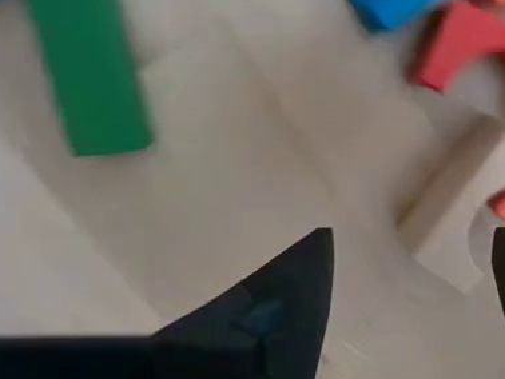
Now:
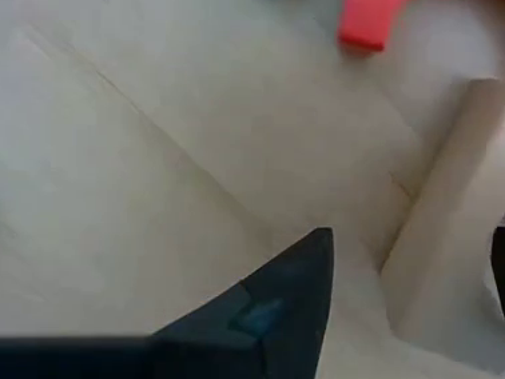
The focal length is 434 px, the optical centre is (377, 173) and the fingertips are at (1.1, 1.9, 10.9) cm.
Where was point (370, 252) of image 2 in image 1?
[392, 212]
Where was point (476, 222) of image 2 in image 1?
[468, 204]
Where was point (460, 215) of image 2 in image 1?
[459, 199]
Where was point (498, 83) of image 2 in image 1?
[499, 121]
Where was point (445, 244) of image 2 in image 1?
[446, 218]
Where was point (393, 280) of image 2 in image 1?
[407, 233]
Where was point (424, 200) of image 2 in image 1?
[437, 184]
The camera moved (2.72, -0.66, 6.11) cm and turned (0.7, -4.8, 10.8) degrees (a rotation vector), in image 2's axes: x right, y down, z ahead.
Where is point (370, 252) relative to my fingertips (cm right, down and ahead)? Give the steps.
In image 1: (392, 212)
Lens distortion: small
With the camera's turn undone = (392, 212) rotated by (-0.7, 4.8, -10.8) degrees = (436, 211)
Parallax in x = 436 - 370 = 66 px
Pixels from centre = 436 - 377 = 59 px
Depth = (focal length × move right - pixels from centre × move ahead) / parallax = (434 × 2.72 - 59 × 6.11) / 66 = (1180.48 - 360.49) / 66 = 819.99 / 66 = 12.4 cm
Right of the camera = (x - centre x) × depth / focal length = (370 - 377) × 12.4 / 434 = -0.2 cm
Down from the camera = (y - centre y) × depth / focal length = (252 - 173) × 12.4 / 434 = 2.3 cm
Offset = (right, down, depth) - fingertips = (-0.2, 2.3, 12.4) - (1.1, 1.9, 10.9) = (-1.3, 0.4, 1.5) cm
Would the fingertips close on that exact spot? maybe
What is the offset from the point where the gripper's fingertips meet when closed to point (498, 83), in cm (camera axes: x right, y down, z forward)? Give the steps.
In image 1: (499, 121)
Lens distortion: small
With the camera's turn undone = (499, 121) rotated by (-0.7, 4.8, -10.8) degrees = (527, 99)
Parallax in x = 527 - 498 = 29 px
Pixels from centre = 527 - 377 = 150 px
Depth = (focal length × move right - pixels from centre × move ahead) / parallax = (434 × 2.72 - 150 × 6.11) / 29 = (1180.48 - 916.5) / 29 = 263.98 / 29 = 9.1 cm
Right of the camera = (x - centre x) × depth / focal length = (498 - 377) × 9.1 / 434 = 2.5 cm
Down from the camera = (y - centre y) × depth / focal length = (83 - 173) × 9.1 / 434 = -1.9 cm
Offset = (right, down, depth) - fingertips = (2.5, -1.9, 9.1) - (1.1, 1.9, 10.9) = (1.4, -3.8, -1.8) cm
Would the fingertips close on that exact spot? no
